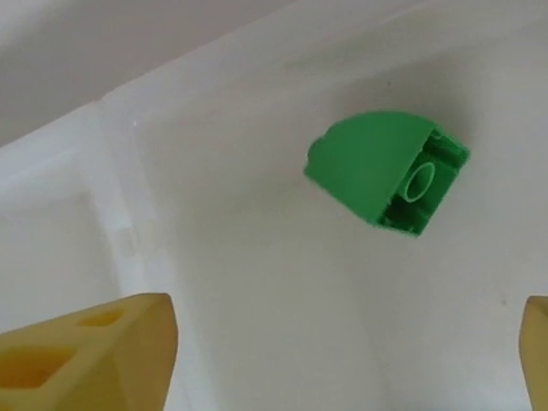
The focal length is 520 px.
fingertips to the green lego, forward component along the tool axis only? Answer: approximately 5.1 cm
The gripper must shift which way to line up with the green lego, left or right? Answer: right
